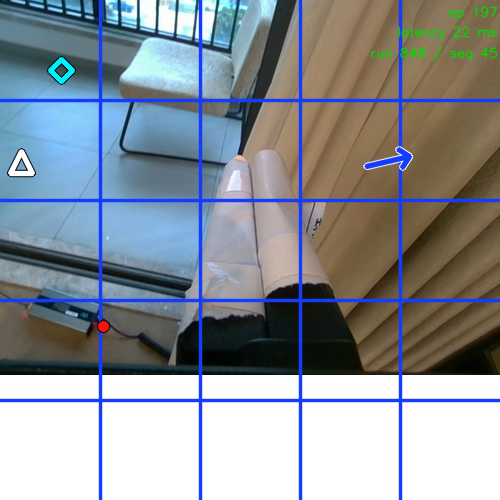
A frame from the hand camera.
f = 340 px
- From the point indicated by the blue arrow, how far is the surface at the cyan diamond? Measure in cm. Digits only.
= 232.9
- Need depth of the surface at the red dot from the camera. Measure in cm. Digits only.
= 110.4
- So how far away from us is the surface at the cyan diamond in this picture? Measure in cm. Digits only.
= 211.6
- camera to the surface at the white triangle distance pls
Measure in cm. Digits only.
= 155.3
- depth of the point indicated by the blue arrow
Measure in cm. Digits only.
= 46.6
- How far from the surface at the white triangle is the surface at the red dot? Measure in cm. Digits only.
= 97.5
